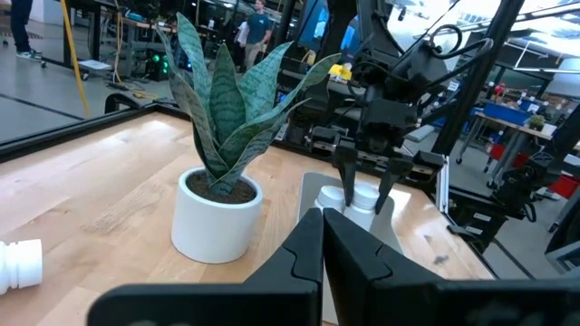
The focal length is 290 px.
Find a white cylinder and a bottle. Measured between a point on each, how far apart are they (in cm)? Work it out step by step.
White cylinder: pixel (212, 230), depth ≈ 30.4 cm
Bottle: pixel (21, 254), depth ≈ 22.6 cm
Offset in the image plane ≈ 12.8 cm
Depth offset = 30.4 − 22.6 = 7.8 cm
Total distance = √(offset in the image plane² + depth offset²) = √(12.8² + 7.8²) = 15.0 cm
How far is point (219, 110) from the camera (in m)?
0.288
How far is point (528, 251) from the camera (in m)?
2.727
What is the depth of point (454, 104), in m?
0.710
